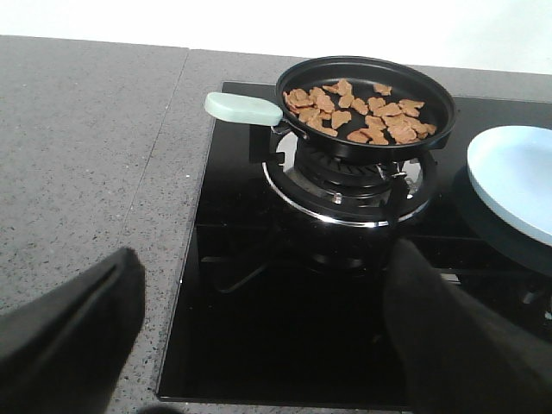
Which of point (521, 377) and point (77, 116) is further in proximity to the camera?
point (77, 116)

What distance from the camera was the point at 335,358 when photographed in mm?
292

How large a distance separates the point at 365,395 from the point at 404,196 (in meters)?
0.156

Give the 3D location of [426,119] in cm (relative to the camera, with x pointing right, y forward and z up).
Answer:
(14.0, 39.8, 6.4)

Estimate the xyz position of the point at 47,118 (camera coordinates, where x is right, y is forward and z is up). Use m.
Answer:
(-0.263, 0.488, 0.079)

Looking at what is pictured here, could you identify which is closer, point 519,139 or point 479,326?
point 479,326

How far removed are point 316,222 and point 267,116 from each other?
0.116 m

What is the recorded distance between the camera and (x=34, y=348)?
67 mm

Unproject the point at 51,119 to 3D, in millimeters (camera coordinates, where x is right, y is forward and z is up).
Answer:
(-257, 487, 78)

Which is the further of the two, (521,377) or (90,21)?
(90,21)

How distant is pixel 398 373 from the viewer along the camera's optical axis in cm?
28.7

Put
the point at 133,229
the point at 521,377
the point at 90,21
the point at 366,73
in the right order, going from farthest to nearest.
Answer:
1. the point at 90,21
2. the point at 366,73
3. the point at 133,229
4. the point at 521,377

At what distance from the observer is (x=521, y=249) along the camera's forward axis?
0.379 m

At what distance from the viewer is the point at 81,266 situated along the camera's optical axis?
34.0 centimetres

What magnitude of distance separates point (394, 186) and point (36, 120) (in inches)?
15.74

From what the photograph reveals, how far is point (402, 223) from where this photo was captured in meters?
0.392

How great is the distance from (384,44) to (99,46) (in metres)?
0.426

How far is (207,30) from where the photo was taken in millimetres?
633

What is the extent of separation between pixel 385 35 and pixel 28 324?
652 millimetres

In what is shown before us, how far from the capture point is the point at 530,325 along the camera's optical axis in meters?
0.322

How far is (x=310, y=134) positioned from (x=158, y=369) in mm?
206

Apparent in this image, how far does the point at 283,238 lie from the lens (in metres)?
0.370

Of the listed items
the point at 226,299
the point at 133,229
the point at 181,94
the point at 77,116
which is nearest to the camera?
the point at 226,299
